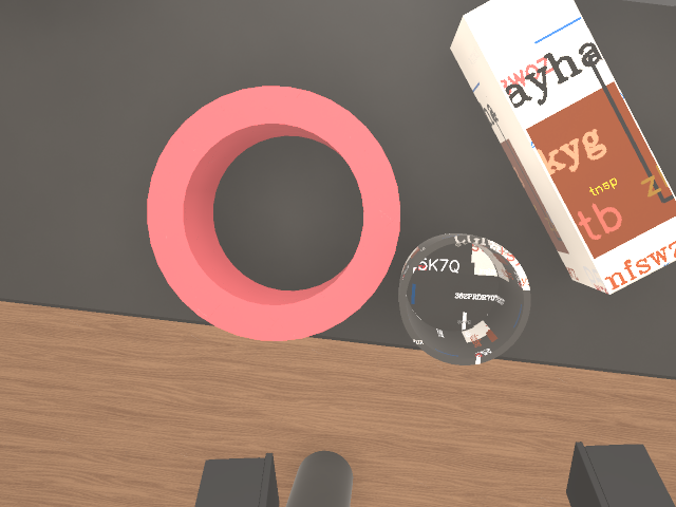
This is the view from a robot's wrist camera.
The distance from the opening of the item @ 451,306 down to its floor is 5.2 cm.
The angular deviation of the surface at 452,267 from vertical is 90°.
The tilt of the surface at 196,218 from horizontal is 90°.
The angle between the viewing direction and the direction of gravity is 6°.
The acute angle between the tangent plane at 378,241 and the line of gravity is 90°.
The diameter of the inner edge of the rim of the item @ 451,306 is 4.7 cm.
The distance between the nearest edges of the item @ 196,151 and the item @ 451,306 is 0.7 cm.
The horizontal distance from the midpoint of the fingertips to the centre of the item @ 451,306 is 2.6 cm.
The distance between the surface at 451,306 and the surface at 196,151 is 13.7 cm.
